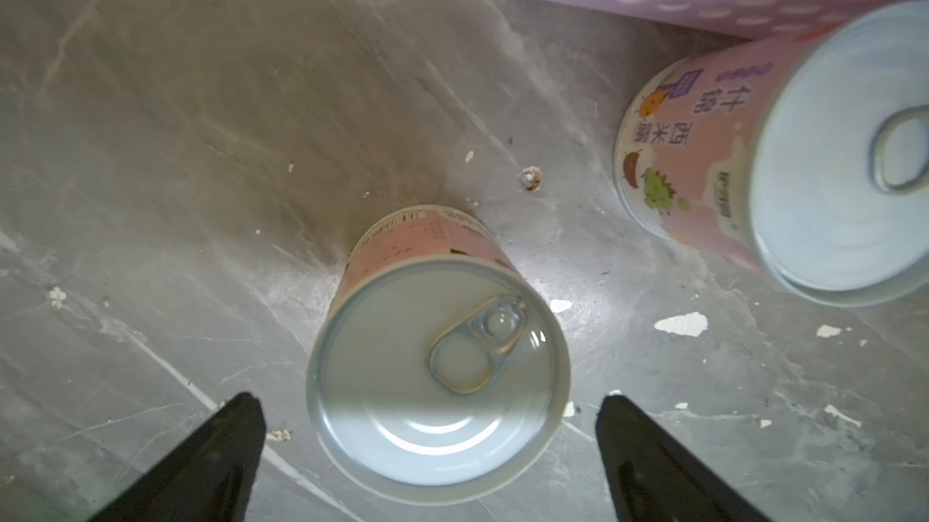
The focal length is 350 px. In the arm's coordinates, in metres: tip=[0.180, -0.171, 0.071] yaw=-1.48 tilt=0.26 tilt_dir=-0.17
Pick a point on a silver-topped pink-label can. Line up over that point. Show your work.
Silver-topped pink-label can: pixel (439, 377)
Going straight down, the gripper lands at: (422, 390)
Error right in the picture: about 0.004 m
Error up in the picture: about 0.005 m
Picture right, in the arm's axes = (cos(yaw), sin(yaw)) = (cos(-1.48), sin(-1.48)) = (0.091, -0.996)
Picture up, in the arm's axes = (-sin(yaw), cos(yaw)) = (0.996, 0.091)
Move = error right * picture right + error up * picture up = 0.004 * (0.091, -0.996) + 0.005 * (0.996, 0.091) = (0.005, -0.004) m
Target = tip + move = (0.180, -0.171) + (0.005, -0.004) = (0.185, -0.175) m
Distance to move = sqrt(0.005^2 + (-0.004)^2) = 0.006 m
Lined up before the move (within 0.02 m)? 0.006 < 0.02, so yes
